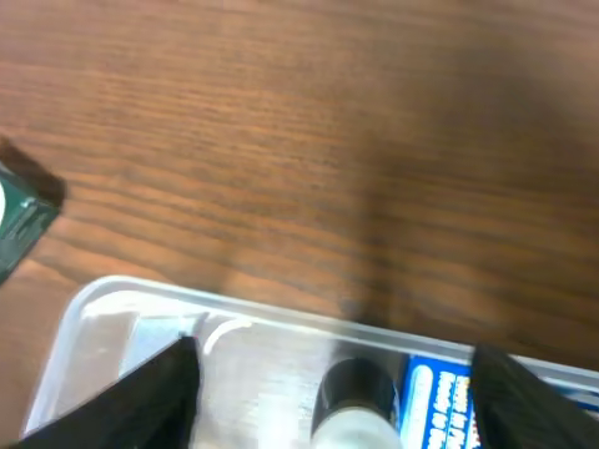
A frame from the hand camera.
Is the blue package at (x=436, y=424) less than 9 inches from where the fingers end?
yes

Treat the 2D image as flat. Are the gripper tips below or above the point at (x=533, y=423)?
above

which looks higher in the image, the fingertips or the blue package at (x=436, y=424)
the fingertips

